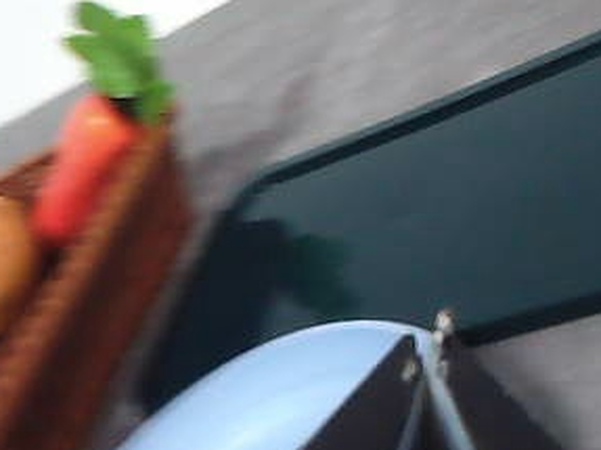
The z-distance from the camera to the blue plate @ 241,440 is 35.9 cm.
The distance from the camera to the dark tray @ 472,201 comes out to 38.1 cm.
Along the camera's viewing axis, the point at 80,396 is 42.7 cm out.
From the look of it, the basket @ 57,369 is 40.8 cm from the camera.
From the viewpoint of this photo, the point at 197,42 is 81.2 cm away.
